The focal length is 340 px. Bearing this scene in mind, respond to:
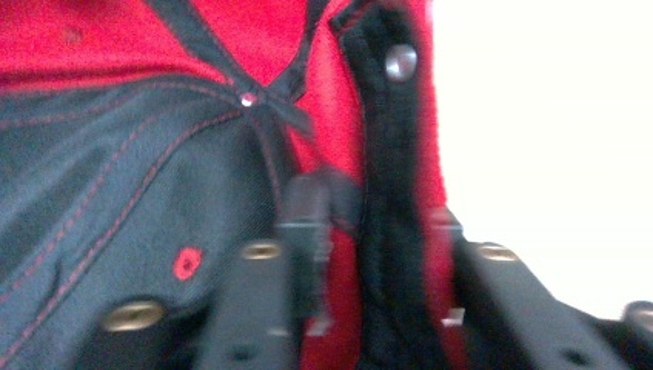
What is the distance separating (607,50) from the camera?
184mm

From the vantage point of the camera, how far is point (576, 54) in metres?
0.180

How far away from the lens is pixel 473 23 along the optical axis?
7.11 inches

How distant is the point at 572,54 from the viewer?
0.180 metres

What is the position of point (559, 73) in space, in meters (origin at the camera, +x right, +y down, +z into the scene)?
(0.123, -0.058, 0.174)

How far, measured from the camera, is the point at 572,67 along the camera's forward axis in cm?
17.7

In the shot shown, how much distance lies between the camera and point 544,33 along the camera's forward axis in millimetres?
184

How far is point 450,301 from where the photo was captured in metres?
0.072

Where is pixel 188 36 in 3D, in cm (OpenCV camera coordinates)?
(-5.8, -6.3, 14.1)

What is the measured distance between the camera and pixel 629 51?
0.185 meters

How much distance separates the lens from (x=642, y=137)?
16.4 centimetres
